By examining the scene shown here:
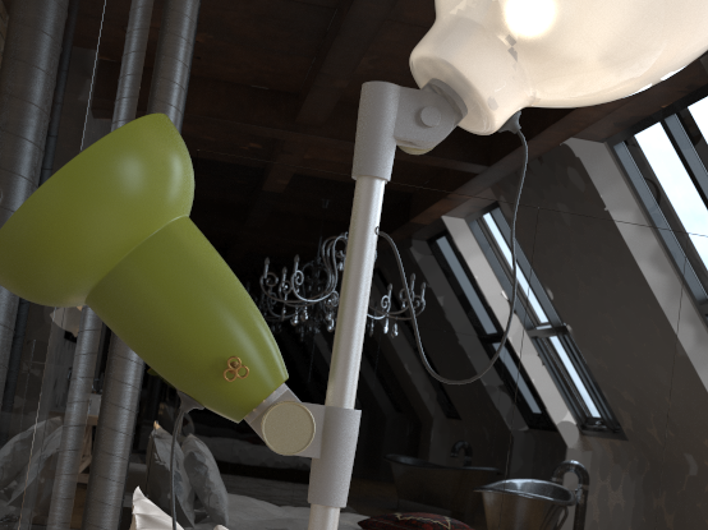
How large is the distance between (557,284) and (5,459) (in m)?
3.26

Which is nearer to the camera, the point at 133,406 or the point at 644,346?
the point at 133,406

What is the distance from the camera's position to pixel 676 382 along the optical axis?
470 centimetres

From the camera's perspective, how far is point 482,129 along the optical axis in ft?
2.98

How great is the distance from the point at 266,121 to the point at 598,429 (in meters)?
1.84

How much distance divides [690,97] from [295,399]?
433 centimetres

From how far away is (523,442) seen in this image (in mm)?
4569

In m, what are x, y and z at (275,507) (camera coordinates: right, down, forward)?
(-0.31, 0.94, 4.38)

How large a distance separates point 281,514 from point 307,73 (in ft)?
5.75

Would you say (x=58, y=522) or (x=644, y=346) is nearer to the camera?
(x=58, y=522)

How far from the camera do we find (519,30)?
86 cm

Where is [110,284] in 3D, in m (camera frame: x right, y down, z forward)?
(-0.18, 0.01, 0.82)

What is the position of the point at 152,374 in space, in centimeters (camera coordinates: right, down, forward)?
(-78, 42, 436)

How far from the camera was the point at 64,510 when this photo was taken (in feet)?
10.1

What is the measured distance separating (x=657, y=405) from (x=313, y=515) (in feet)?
13.3

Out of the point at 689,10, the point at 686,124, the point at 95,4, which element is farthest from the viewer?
the point at 686,124

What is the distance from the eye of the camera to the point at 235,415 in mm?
845

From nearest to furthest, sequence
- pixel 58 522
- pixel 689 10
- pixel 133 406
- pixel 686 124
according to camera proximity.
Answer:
pixel 689 10, pixel 58 522, pixel 133 406, pixel 686 124

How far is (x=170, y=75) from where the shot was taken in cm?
424

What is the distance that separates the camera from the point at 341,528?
174 inches

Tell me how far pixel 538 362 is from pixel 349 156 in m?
1.14

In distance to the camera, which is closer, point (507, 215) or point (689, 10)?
point (689, 10)

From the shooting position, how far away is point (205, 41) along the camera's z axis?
4.53 m
